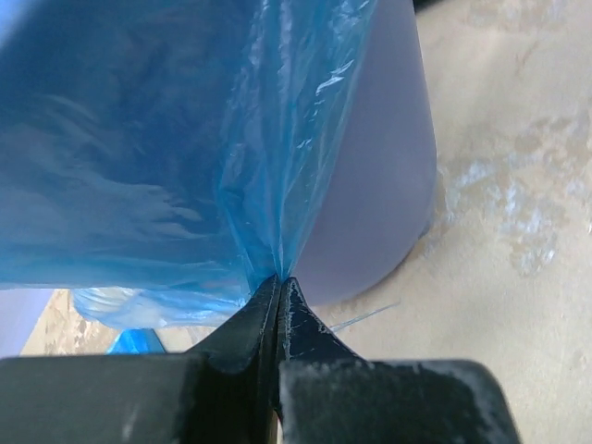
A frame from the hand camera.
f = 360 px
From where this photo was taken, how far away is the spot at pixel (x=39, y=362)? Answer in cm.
3.3
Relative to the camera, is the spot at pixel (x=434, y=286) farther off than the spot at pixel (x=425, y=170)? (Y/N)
Y
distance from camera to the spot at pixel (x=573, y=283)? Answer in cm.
23.3
